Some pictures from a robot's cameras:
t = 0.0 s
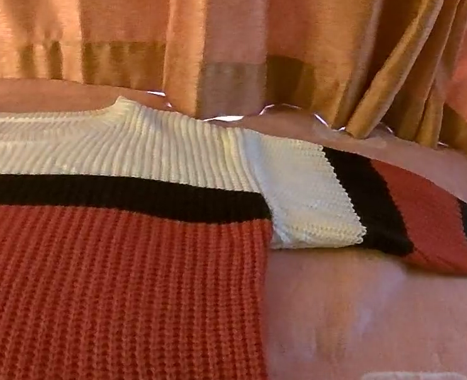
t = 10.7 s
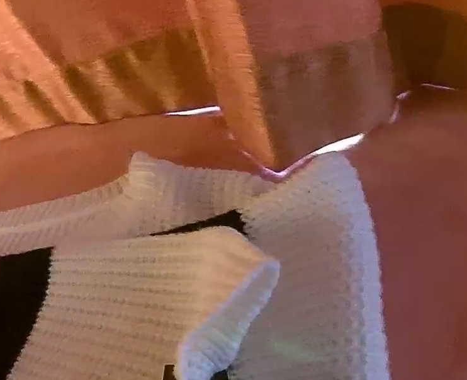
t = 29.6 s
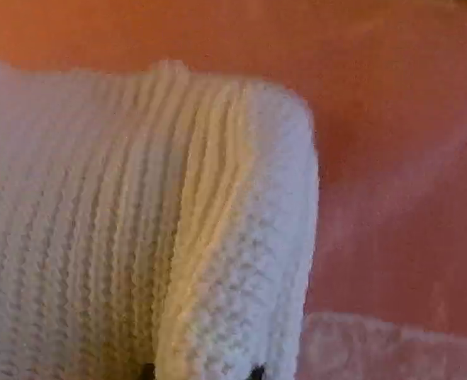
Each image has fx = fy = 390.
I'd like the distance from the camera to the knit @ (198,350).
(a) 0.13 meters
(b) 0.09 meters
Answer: b
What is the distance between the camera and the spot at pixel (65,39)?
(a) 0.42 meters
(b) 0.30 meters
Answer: b
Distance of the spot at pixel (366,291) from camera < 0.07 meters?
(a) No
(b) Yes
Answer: a
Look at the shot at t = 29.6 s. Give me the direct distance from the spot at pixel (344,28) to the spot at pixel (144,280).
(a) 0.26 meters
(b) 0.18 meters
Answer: a
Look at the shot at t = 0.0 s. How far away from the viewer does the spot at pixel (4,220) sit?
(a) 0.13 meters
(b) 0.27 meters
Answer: b
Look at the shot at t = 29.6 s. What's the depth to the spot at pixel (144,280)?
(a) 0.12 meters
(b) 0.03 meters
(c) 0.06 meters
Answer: a
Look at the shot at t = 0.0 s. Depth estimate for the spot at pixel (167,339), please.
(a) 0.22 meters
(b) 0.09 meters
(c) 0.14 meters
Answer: a
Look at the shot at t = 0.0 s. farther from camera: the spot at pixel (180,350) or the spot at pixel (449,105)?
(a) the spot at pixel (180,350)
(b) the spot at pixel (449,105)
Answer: b
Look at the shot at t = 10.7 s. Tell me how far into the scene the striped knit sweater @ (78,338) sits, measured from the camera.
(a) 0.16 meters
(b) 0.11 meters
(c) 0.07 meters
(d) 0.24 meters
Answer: a
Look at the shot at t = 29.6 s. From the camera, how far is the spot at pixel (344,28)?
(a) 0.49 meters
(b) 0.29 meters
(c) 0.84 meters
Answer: b
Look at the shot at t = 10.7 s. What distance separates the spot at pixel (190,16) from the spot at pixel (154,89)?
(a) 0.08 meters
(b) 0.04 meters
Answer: a
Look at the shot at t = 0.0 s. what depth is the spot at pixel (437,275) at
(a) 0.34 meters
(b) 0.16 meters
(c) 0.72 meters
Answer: a
